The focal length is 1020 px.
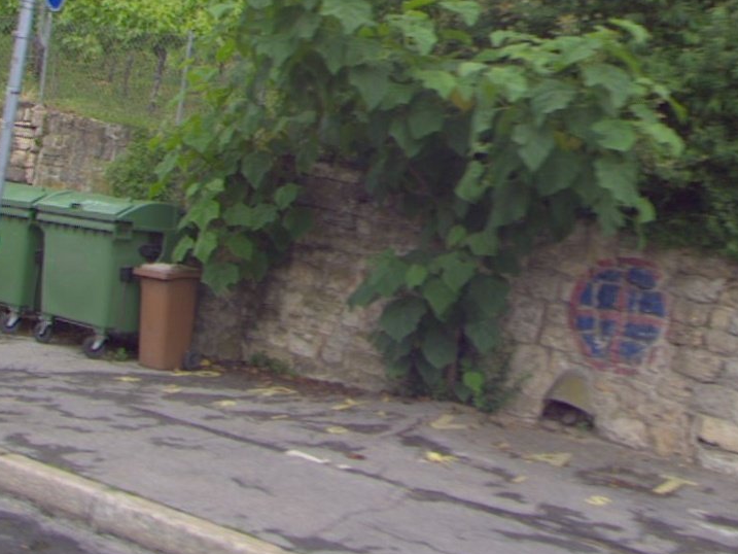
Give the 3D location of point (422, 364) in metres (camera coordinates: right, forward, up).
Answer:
(0.45, 8.42, -0.70)

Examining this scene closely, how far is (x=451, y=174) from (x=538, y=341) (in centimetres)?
157

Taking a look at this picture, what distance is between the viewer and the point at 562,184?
6.15 m

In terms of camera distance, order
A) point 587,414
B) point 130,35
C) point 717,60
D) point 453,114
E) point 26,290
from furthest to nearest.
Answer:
point 130,35 > point 26,290 > point 587,414 > point 453,114 > point 717,60

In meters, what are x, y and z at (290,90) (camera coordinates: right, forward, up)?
(-0.54, 7.17, 1.27)

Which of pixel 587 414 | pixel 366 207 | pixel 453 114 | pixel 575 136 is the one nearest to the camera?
pixel 575 136

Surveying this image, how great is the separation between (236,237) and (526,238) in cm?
345

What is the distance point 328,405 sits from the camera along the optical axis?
8.72m

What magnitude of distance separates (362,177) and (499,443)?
236 centimetres

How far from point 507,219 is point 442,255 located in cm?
234

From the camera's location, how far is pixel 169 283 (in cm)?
914

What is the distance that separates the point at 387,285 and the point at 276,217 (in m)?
1.73

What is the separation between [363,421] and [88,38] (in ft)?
24.8

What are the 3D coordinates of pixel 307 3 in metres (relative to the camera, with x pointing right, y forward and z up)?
(-0.41, 6.78, 1.76)

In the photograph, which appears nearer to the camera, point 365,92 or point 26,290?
point 365,92

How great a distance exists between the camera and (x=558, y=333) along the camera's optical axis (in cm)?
820

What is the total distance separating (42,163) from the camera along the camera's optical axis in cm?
1216

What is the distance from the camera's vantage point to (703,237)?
7593 mm

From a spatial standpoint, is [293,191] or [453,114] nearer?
[453,114]

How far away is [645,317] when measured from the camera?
7.78 m

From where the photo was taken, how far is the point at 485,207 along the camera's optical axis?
24.7 ft

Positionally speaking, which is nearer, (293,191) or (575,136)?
(575,136)

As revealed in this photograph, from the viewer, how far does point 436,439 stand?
748 cm
